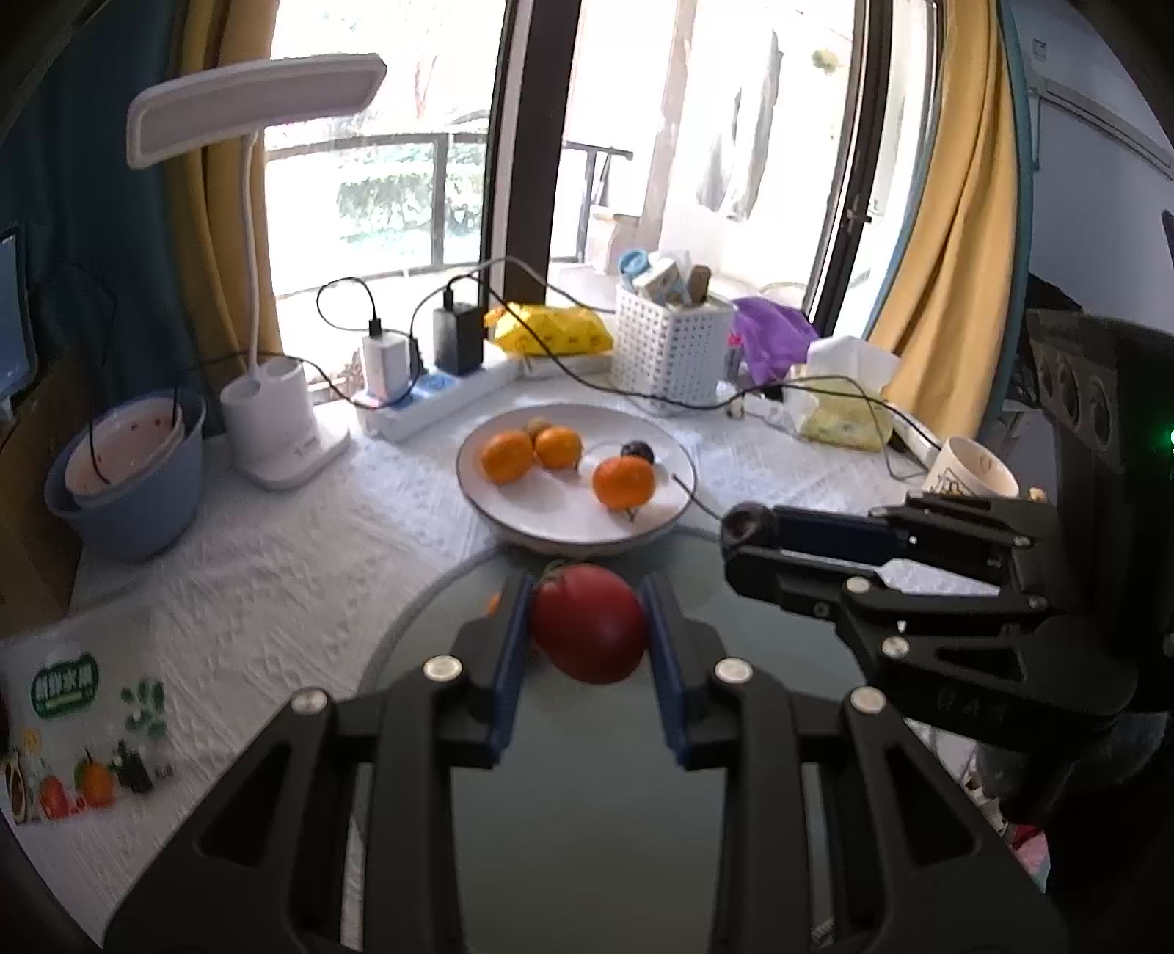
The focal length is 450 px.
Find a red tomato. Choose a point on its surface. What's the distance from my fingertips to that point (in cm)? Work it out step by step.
Where the fingertips would meet: at (582, 591), depth: about 13.1 cm
Red tomato: at (591, 632), depth: about 10.0 cm
Forward = object depth - fingertip depth = 10.0 - 13.1 = -3.1 cm
Right of the fingertips: about 0.2 cm
Down from the fingertips: about 0.2 cm
Straight-line distance = sqrt(forward^2 + right^2 + down^2) = sqrt((-3.1)^2 + 0.2^2 + 0.2^2) = 3.1 cm
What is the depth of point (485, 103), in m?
0.419
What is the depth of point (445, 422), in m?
0.413
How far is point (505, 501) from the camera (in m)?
0.321
